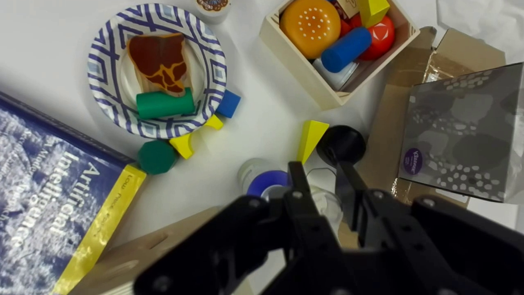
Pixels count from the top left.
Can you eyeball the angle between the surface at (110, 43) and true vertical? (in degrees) 25
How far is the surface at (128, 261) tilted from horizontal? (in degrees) 88
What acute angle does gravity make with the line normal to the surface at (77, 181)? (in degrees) 3
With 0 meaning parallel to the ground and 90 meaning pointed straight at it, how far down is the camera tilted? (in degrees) 81
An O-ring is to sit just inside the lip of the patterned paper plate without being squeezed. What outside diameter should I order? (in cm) 14
